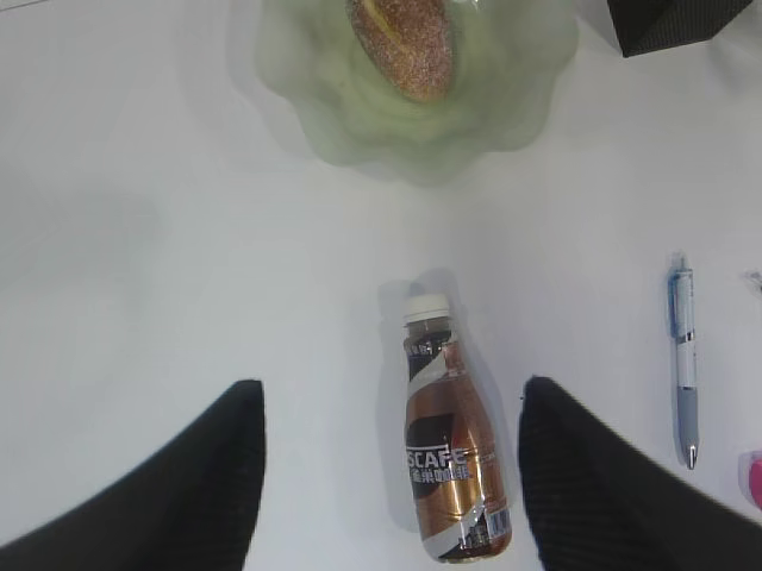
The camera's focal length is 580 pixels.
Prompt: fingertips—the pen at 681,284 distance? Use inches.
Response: 14.5

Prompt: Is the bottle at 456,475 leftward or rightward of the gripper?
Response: right

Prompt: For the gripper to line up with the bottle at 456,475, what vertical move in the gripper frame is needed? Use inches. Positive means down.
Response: +6.8

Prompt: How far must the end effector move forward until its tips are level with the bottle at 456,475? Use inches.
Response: 7.3

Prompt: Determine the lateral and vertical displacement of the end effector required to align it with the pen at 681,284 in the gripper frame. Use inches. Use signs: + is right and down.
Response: (+8.3, +3.6)

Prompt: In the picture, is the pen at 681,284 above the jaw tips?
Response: yes

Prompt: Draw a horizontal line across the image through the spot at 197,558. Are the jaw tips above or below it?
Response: above

